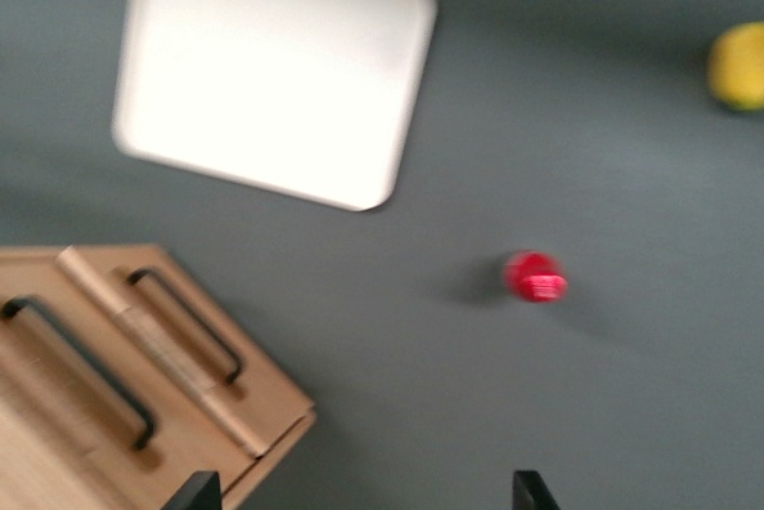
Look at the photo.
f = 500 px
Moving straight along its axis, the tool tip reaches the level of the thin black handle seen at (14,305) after 264 millimetres.
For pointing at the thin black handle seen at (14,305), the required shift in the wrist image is up.
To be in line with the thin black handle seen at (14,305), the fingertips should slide 312 millimetres left.
